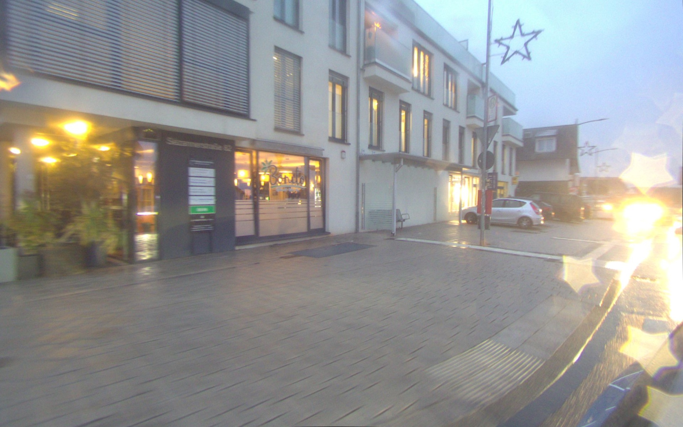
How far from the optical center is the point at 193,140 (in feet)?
28.4

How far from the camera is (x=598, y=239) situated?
43.5ft

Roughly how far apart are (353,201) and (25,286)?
9.90m

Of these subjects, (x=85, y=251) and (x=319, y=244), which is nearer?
(x=85, y=251)

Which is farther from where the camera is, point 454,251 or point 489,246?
point 489,246

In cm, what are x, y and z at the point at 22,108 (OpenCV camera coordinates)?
(-556, -172, 624)

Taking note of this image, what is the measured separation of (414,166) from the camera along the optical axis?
57.9 feet

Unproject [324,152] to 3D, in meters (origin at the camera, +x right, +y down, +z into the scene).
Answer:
(-0.44, -1.94, 12.42)

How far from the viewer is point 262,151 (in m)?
11.1

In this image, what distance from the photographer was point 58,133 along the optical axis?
8.79 meters

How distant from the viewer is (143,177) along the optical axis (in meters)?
8.02

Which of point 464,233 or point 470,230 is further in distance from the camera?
point 470,230

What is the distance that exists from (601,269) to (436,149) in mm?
12709

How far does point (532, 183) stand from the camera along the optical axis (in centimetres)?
4090

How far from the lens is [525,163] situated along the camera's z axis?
42294 mm

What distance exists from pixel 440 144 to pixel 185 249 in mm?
15420

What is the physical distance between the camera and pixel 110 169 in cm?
740

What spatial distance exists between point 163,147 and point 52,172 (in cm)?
245

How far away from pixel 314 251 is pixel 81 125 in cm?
595

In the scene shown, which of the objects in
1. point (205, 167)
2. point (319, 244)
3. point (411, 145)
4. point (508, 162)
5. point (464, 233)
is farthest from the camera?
point (508, 162)

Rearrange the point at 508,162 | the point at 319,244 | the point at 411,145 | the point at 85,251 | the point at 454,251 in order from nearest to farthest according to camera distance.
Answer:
1. the point at 85,251
2. the point at 454,251
3. the point at 319,244
4. the point at 411,145
5. the point at 508,162

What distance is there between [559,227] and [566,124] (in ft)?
105

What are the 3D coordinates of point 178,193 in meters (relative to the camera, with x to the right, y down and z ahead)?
(-3.78, -0.36, 8.42)
